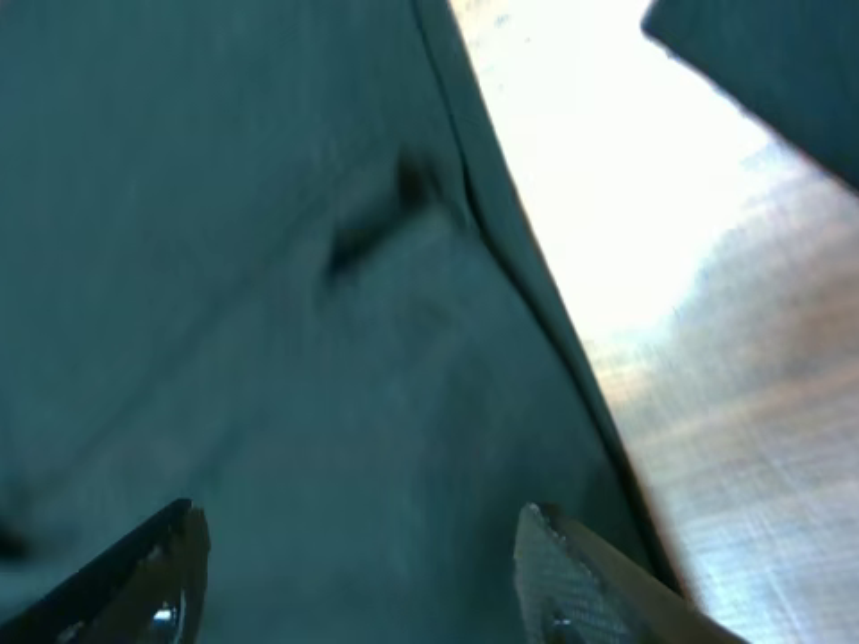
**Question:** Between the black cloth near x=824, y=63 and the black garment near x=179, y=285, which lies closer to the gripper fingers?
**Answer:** black cloth

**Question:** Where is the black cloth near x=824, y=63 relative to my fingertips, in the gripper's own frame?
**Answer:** right: 0.092 m, then up: 0.070 m, then forward: 0.053 m

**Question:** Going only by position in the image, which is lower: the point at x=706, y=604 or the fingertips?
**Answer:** the point at x=706, y=604

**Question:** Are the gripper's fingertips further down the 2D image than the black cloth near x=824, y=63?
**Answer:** yes

